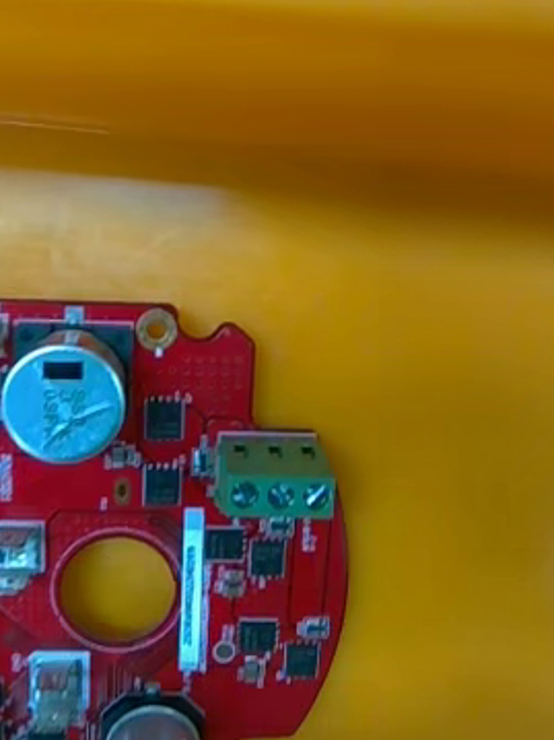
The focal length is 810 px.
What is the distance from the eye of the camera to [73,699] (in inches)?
5.16

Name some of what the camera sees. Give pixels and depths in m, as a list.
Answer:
- circuit board [60, 563]: 0.128 m

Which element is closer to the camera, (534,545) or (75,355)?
(75,355)

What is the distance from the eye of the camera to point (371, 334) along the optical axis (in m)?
0.128

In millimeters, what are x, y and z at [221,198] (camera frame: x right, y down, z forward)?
(-9, -26, 123)

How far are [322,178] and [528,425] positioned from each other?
0.050 metres

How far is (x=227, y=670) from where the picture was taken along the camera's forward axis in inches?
5.30

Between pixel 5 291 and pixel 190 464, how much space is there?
40 millimetres

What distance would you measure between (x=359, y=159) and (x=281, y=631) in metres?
0.077

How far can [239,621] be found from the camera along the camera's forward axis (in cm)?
13.3

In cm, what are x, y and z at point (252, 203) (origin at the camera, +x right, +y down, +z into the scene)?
(-0.4, -2.5, 12.4)

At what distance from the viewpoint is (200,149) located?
12.2 cm

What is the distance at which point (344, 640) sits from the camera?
0.449 ft

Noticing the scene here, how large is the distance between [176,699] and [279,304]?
0.225 ft

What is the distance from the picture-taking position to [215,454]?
0.415 feet

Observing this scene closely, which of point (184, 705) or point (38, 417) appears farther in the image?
point (184, 705)

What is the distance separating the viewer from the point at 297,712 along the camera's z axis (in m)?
0.137
